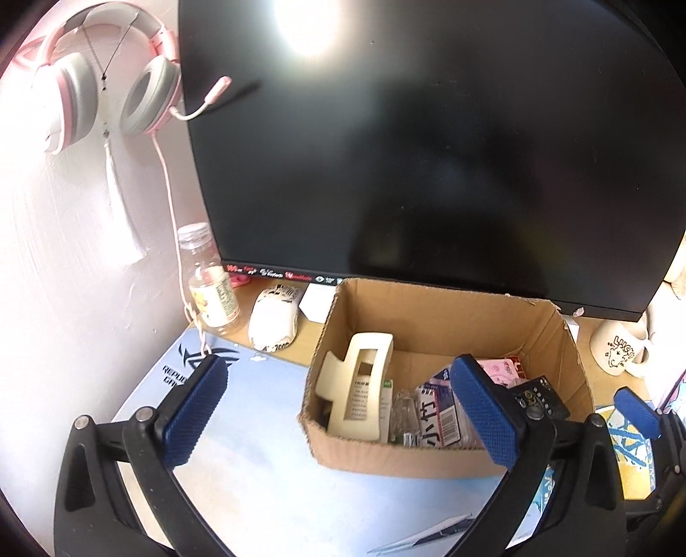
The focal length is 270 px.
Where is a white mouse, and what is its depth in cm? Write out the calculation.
Position in the image: (272, 327)
Opposite edges: (251, 314), (297, 321)
Size in the image = √((297 - 251)² + (321 - 314)²) = 47 px
Actual size ≈ 6.0 cm
Distance = focal length · actual size / size in the image = 270 · 6.0 / 47 = 34.5 cm
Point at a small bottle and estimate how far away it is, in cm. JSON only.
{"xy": [208, 279], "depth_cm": 29.6}
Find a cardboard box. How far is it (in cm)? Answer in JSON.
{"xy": [434, 325], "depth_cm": 26.7}
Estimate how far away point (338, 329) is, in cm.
24.4
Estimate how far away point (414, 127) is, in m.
0.163
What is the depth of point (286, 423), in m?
0.237
